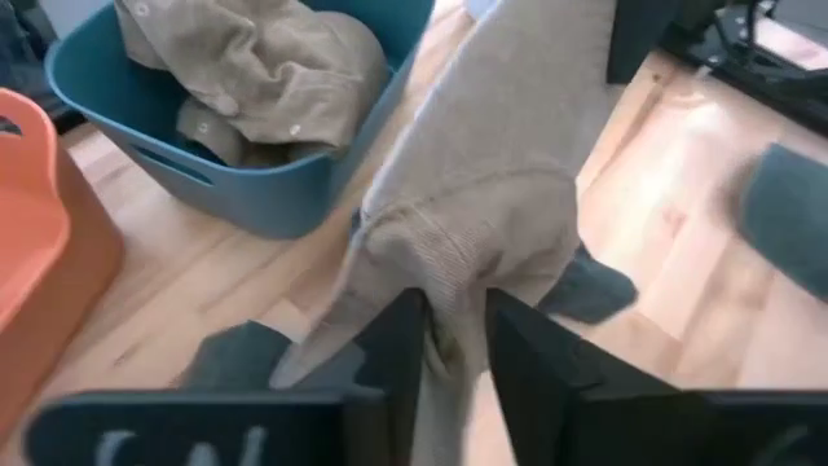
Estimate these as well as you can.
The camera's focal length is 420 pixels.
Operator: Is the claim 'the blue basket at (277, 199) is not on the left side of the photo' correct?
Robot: no
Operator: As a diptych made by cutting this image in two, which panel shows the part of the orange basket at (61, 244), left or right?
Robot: left
